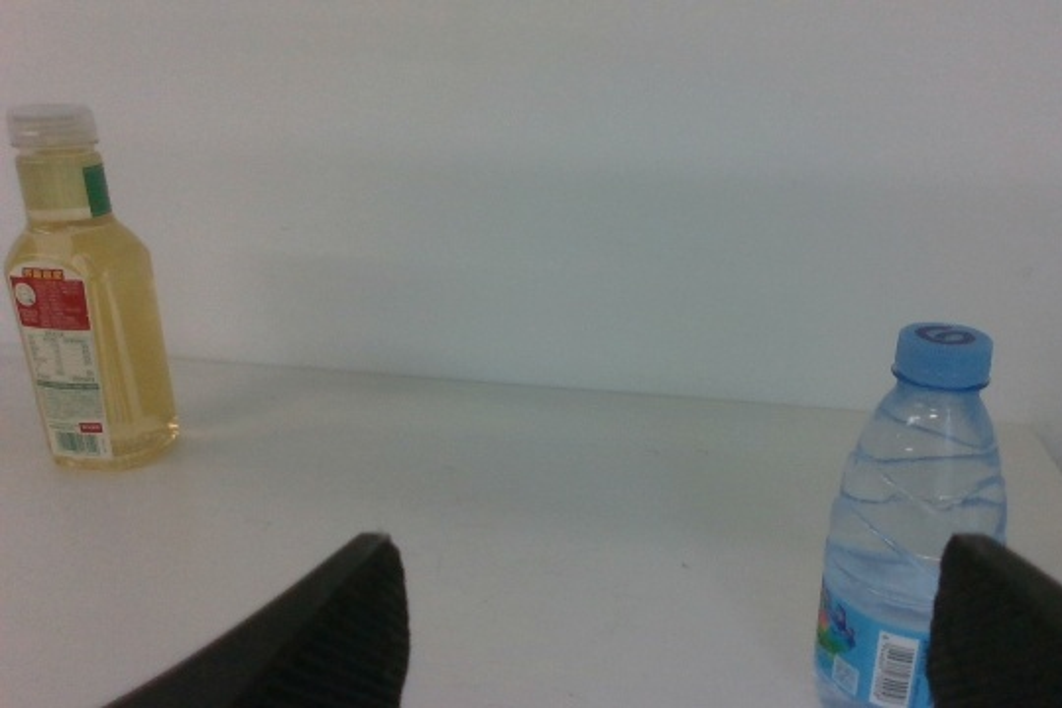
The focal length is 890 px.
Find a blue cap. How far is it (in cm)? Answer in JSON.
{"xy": [941, 351], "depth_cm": 30.4}
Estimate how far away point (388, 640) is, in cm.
10.9
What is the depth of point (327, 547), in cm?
46.2
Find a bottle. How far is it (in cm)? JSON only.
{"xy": [75, 264], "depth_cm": 48.7}
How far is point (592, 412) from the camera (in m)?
0.632
